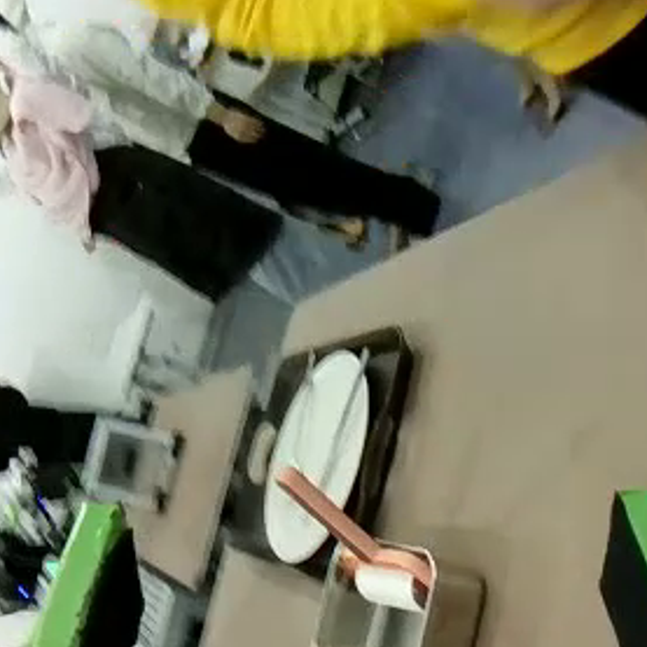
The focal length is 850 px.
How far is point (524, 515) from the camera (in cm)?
62.7
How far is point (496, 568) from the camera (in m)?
0.632
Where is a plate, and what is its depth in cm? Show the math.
Location: (323, 430)
Edge pixels: (289, 563), (342, 350)
Size in the image = √((342 - 289)² + (563 - 350)²) = 219 px
Real size ≈ 25.9 cm
Depth = focal length × real size / size in the image = 850 × 25.9 / 219 = 100.5 cm
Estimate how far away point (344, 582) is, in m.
0.751
